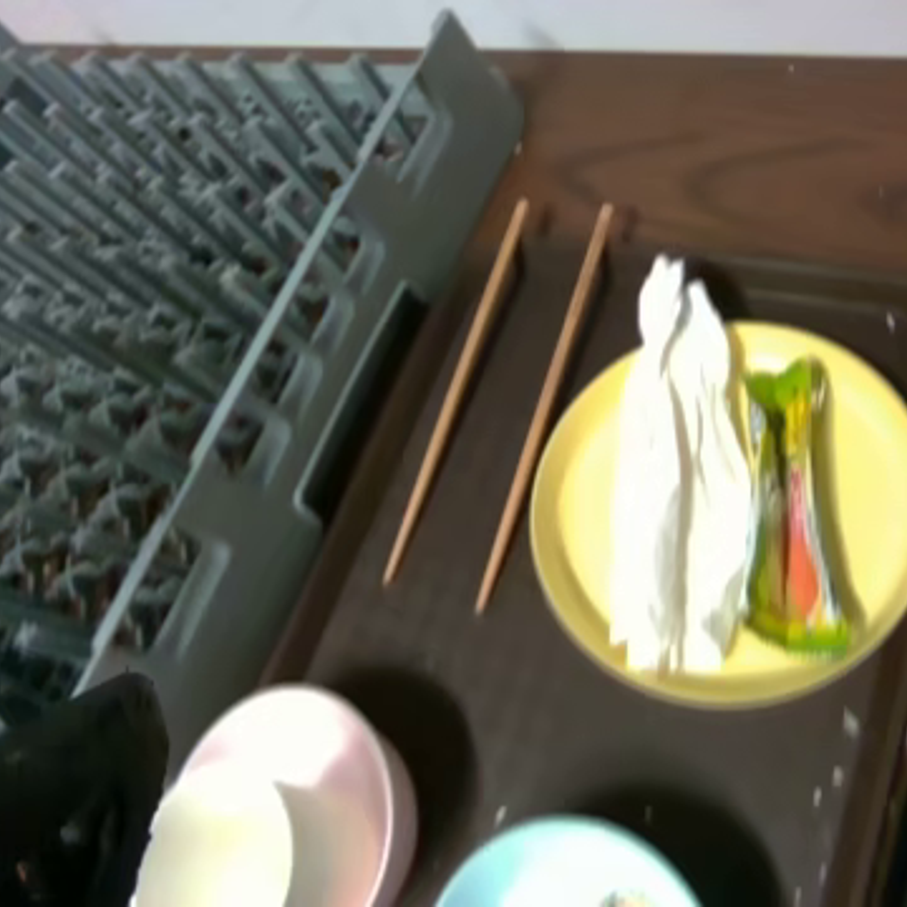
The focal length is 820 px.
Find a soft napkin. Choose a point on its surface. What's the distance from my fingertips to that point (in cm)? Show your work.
Where the fingertips would meet: pixel (555, 750), depth ≈ 9.5 cm
Soft napkin: pixel (678, 563), depth ≈ 37.3 cm
Ahead = object depth - fingertip depth = 37.3 - 9.5 = 27.8 cm
Right of the fingertips ≈ 5.6 cm
Down from the fingertips ≈ 1.7 cm
Distance = sqrt(ahead^2 + right^2 + down^2) = sqrt(27.8^2 + 5.6^2 + 1.7^2) = 28.4 cm
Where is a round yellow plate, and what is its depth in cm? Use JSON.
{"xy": [875, 502], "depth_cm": 36.0}
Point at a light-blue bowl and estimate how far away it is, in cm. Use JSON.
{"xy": [568, 860], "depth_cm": 33.0}
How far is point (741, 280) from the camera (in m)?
0.439
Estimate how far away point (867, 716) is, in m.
0.338
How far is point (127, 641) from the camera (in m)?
0.377
